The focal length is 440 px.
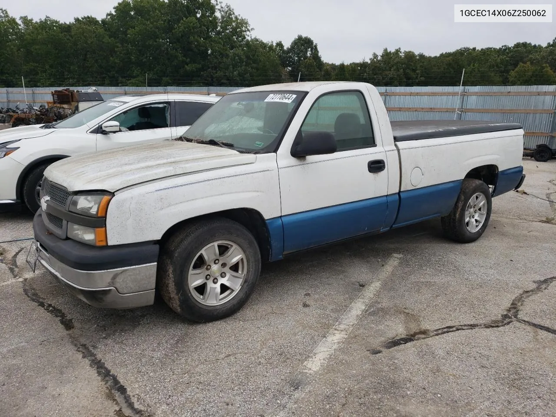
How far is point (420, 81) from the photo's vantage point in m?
35.6

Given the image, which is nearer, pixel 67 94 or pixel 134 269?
pixel 134 269

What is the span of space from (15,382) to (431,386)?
255 centimetres

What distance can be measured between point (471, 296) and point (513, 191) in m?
5.52

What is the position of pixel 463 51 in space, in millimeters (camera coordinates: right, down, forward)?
(26694, -22626, 63406)

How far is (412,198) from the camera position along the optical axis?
4.54 metres

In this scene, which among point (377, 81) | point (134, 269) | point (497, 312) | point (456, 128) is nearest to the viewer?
point (134, 269)

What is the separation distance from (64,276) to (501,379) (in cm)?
297

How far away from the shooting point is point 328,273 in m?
4.49

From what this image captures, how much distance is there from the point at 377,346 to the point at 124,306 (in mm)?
1806

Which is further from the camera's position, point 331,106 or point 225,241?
point 331,106

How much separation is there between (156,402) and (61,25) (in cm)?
7156

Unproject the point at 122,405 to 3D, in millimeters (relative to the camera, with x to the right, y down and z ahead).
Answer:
(-887, 1123, 2514)

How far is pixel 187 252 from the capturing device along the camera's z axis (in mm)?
3125

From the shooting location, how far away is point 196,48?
4962 centimetres

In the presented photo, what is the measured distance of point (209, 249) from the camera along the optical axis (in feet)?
10.7

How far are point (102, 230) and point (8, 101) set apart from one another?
111ft

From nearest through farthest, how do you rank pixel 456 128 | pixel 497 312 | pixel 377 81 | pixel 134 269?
pixel 134 269 → pixel 497 312 → pixel 456 128 → pixel 377 81

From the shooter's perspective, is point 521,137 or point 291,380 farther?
point 521,137

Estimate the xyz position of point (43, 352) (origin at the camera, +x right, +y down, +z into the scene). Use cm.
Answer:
(-160, 99, 301)

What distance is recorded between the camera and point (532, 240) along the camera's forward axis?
18.6 ft

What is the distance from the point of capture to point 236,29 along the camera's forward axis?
177 ft

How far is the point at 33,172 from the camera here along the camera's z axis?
5.86m
